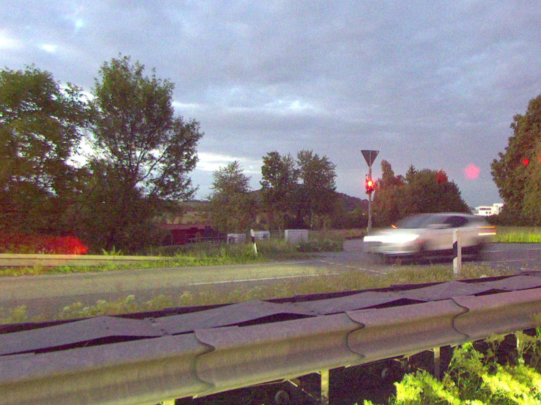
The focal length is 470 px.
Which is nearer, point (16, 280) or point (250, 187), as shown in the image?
point (16, 280)

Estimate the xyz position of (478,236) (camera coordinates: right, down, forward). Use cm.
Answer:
(704, 114, 1523)

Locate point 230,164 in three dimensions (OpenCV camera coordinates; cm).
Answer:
(-622, -587, 7545)

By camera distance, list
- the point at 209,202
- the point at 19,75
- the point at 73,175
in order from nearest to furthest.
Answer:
the point at 19,75, the point at 73,175, the point at 209,202

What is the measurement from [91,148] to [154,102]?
2.88 metres

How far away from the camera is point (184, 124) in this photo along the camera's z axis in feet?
57.2

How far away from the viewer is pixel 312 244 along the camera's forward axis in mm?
19869

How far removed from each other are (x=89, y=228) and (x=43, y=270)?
3756mm

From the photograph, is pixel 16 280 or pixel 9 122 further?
pixel 9 122

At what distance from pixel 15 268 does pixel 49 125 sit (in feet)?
13.8

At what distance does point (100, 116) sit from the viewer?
53.9 feet

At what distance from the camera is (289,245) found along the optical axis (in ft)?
64.4

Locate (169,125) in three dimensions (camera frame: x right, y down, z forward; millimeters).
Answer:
(-3746, -2756, 17899)

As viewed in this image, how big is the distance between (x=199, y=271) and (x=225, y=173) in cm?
6412

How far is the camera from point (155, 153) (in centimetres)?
1840

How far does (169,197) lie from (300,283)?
1025 cm

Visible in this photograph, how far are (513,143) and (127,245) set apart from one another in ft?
107

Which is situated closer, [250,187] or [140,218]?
[140,218]

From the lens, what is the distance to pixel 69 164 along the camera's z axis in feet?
61.2

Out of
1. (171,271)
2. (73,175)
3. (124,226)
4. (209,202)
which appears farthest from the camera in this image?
(209,202)

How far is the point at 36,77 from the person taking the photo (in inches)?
577

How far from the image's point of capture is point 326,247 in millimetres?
20187

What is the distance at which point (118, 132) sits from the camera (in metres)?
15.9
